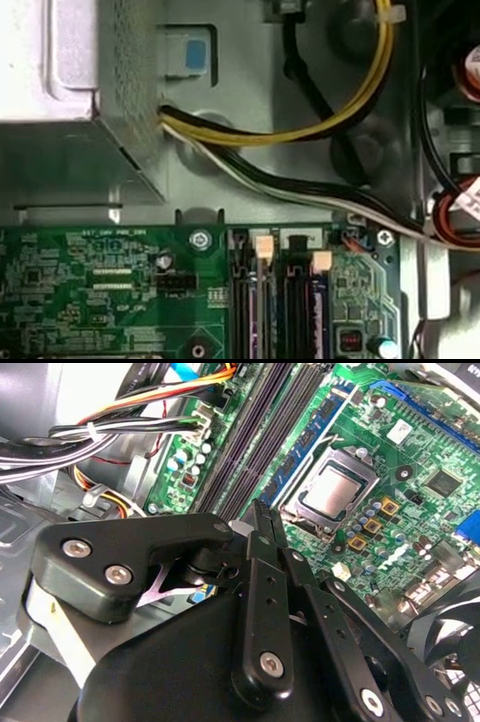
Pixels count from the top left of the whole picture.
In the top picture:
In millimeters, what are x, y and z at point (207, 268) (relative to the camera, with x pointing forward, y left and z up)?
(232, 13, -35)

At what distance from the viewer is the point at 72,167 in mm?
143

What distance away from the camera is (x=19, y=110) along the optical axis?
93mm

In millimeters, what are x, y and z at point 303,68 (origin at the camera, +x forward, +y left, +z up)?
(253, -26, 46)

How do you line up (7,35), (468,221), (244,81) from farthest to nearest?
(244,81)
(468,221)
(7,35)

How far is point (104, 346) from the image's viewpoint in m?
0.23

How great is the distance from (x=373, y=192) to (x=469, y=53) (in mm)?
72

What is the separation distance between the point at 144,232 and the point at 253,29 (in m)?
0.10

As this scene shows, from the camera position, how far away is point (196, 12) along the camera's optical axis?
0.843ft

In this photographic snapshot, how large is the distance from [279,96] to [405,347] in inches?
4.56

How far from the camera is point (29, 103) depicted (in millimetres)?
94

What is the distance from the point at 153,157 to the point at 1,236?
82mm

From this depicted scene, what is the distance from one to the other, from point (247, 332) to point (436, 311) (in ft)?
0.26

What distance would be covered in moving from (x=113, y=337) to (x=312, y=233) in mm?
88

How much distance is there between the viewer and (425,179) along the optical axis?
24.8 cm

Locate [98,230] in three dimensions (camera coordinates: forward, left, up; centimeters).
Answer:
(23.2, 5.6, -2.0)

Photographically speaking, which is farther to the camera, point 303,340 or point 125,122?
point 303,340

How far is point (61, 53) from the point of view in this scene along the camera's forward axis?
9.5 centimetres

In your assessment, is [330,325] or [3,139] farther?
[330,325]

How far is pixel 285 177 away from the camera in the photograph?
9.34 inches

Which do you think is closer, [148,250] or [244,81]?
[148,250]

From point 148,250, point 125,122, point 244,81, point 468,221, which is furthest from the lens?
point 244,81

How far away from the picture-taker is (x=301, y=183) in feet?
0.78
